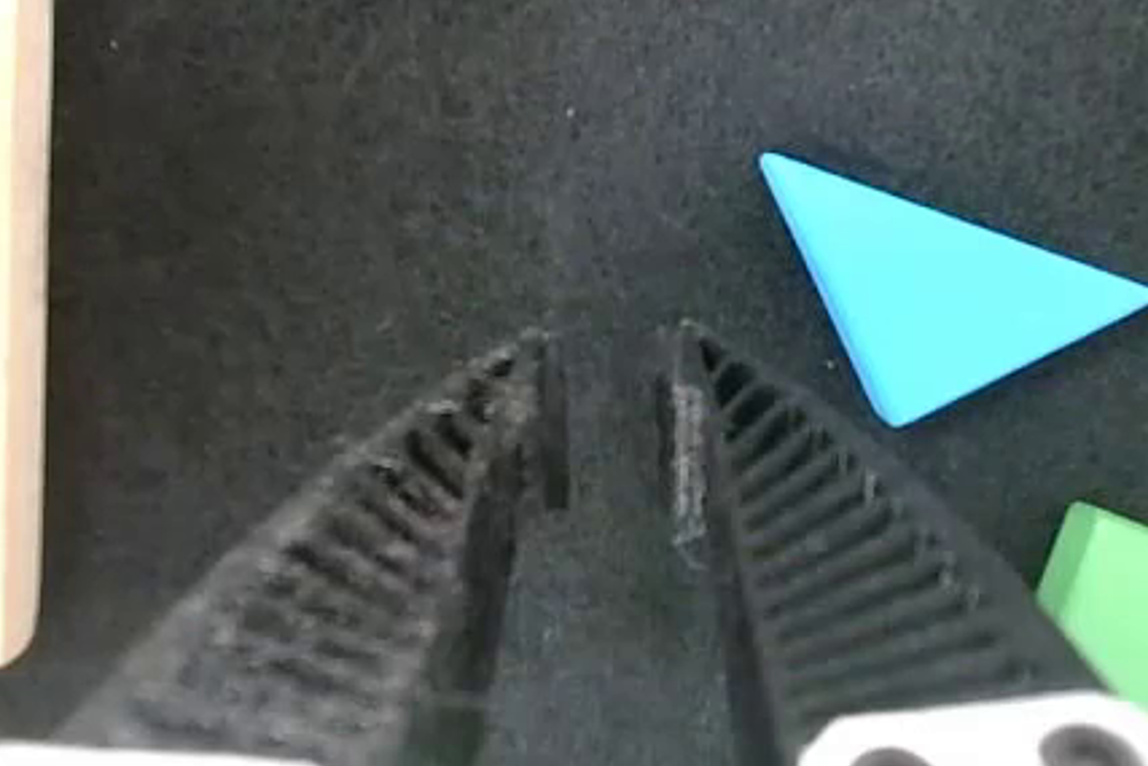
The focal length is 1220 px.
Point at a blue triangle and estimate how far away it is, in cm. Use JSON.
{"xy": [942, 307], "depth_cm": 13.7}
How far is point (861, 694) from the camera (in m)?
0.08
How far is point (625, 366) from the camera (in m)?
0.14
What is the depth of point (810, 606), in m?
0.09
